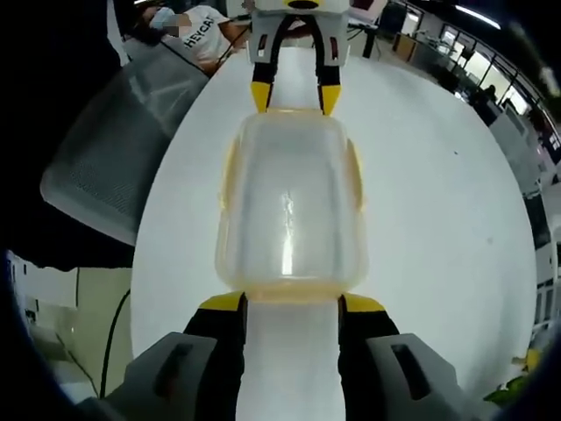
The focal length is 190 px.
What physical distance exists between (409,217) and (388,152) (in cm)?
11.4

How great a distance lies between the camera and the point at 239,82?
1.104 ft

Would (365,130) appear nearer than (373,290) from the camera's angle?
No

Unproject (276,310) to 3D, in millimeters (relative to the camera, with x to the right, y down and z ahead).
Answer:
(-11, 98, 169)

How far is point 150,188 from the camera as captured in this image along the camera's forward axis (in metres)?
0.241

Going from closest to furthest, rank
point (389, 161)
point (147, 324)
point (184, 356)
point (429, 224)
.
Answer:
point (184, 356) < point (147, 324) < point (429, 224) < point (389, 161)

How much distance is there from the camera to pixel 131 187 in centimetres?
20.6

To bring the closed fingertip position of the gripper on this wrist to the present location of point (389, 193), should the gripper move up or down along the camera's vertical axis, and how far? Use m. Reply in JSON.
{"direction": "up", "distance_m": 0.083}

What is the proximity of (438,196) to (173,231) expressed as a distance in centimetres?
39.1

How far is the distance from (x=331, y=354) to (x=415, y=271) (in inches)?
5.53

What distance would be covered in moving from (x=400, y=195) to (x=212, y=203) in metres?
0.249

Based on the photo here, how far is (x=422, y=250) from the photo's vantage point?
193mm

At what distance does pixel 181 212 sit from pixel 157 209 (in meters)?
0.046

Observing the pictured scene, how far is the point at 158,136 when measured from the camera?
0.266 meters

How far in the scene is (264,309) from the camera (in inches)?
6.67

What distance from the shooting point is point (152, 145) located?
0.255 m

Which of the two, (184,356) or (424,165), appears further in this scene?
(424,165)

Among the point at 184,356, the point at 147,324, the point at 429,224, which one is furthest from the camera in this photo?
the point at 429,224

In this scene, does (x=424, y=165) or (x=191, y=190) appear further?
(x=424, y=165)

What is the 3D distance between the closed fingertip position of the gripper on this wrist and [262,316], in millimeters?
72

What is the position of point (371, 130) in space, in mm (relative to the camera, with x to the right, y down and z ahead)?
(145, -144, 275)

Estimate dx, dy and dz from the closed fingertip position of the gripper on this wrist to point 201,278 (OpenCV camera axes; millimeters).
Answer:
(-106, 16, 52)

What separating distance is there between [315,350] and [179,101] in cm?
49.6

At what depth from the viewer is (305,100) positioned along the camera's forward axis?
30.1 cm

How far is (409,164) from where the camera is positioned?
24.9cm

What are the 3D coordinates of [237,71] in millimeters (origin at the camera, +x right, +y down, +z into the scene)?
(-129, -373, 369)

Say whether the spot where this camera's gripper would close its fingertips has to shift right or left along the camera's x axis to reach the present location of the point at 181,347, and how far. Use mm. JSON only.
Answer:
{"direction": "left", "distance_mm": 50}
